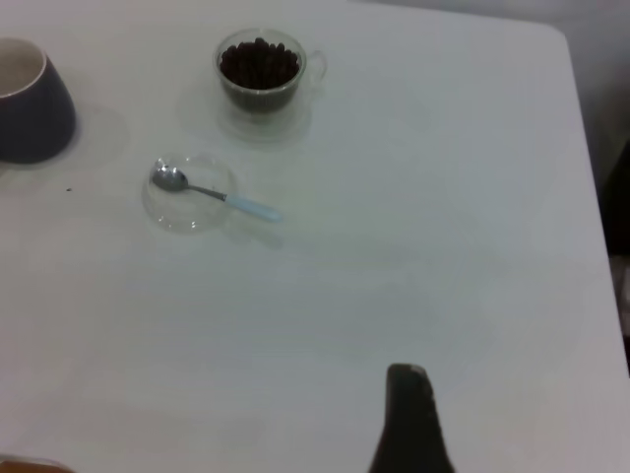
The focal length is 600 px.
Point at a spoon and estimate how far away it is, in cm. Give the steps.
Pixel: (167, 177)
Edges: (151, 173), (275, 209)
Size in the image = √((275 − 151)² + (209 − 173)²) = 129 px
Actual size ≈ 12.5 cm
Depth = focal length × actual size ÷ size in the image = 600 × 12.5 ÷ 129 = 58.1 cm
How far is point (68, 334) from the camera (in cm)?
48.6
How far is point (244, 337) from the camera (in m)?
0.495
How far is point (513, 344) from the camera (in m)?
0.509
